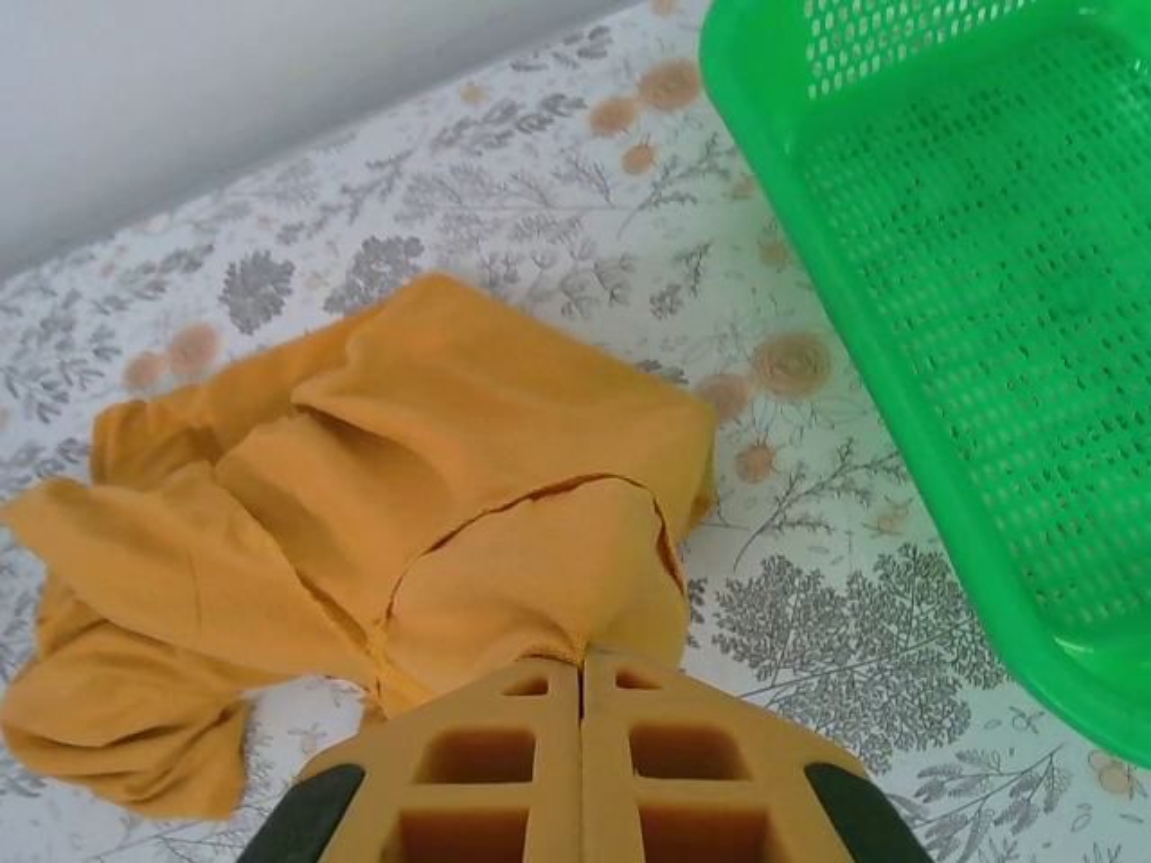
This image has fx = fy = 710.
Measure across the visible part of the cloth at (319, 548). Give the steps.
Physical size ~ 36.9 cm
Opposite edges: (38, 644), (711, 415)
Size in pixels = sqrt((711 - 38)**2 + (644 - 415)**2) = 711 px
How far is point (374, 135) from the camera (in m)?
0.493
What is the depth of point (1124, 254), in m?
0.339
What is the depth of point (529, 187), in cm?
44.5
